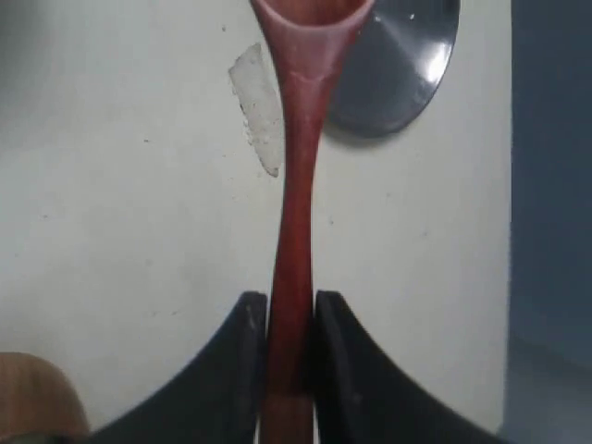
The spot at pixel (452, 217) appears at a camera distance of 504 mm.
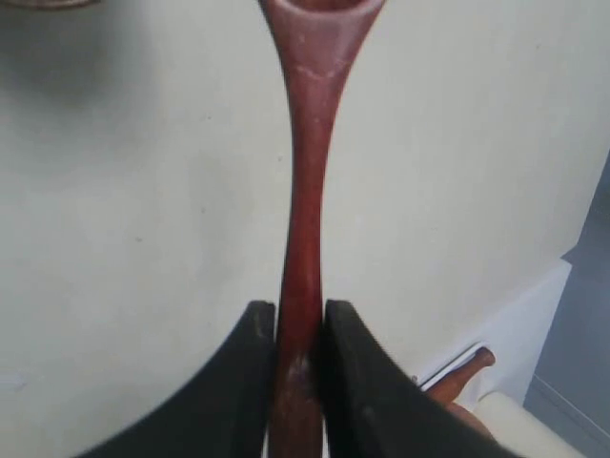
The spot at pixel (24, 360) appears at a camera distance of 252 mm.
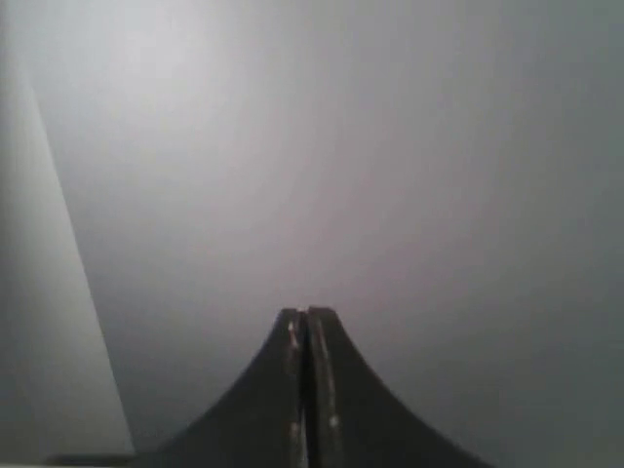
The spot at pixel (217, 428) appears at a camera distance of 68 mm.
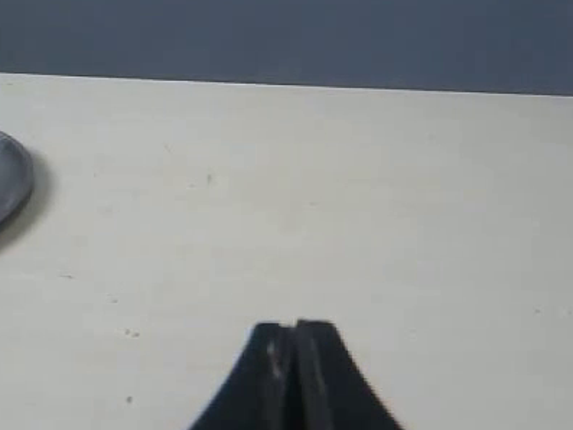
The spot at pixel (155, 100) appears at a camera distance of 657 mm.
